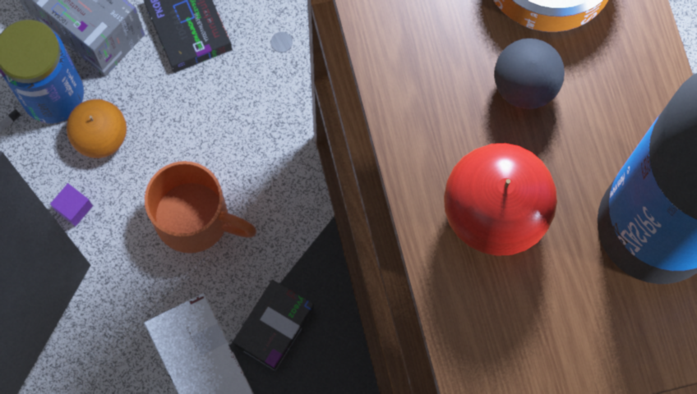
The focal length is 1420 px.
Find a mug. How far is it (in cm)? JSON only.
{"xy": [191, 208], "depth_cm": 147.4}
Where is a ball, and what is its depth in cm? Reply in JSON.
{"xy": [528, 73], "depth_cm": 86.2}
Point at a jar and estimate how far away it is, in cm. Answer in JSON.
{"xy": [39, 71], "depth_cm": 136.9}
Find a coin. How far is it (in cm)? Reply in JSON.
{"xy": [281, 42], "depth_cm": 152.5}
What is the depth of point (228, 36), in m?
1.50
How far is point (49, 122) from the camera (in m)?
1.49
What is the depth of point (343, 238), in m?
1.46
